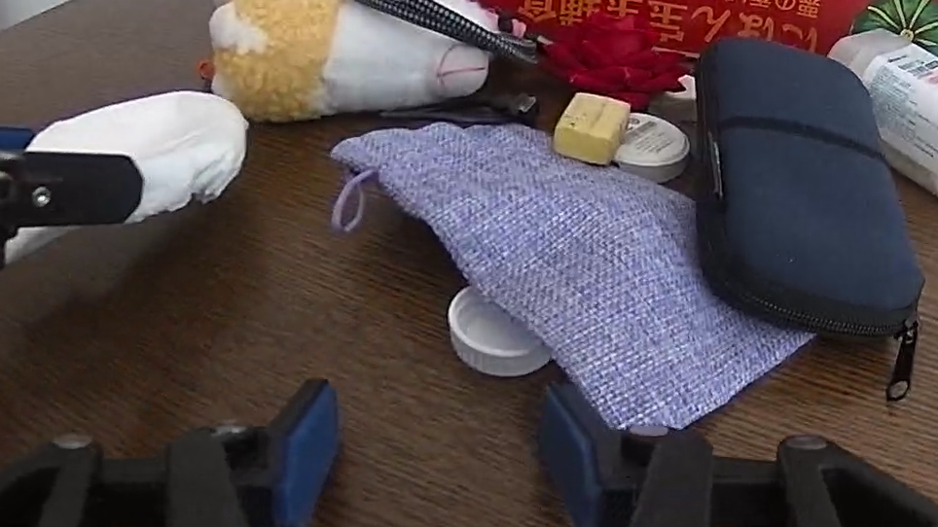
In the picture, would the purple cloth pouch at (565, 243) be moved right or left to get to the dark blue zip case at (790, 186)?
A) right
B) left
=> A
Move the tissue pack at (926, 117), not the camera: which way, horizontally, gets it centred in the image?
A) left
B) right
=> A
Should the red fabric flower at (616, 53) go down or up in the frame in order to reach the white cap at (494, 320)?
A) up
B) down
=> B
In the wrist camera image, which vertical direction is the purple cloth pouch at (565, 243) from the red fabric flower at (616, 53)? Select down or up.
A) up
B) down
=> B
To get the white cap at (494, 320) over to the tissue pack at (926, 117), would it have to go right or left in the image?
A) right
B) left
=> A
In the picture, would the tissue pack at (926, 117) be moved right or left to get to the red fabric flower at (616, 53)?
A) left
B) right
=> A
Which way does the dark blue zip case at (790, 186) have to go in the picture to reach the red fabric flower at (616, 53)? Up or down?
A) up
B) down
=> A
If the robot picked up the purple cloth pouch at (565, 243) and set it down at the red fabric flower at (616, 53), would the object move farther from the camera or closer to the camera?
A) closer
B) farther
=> B
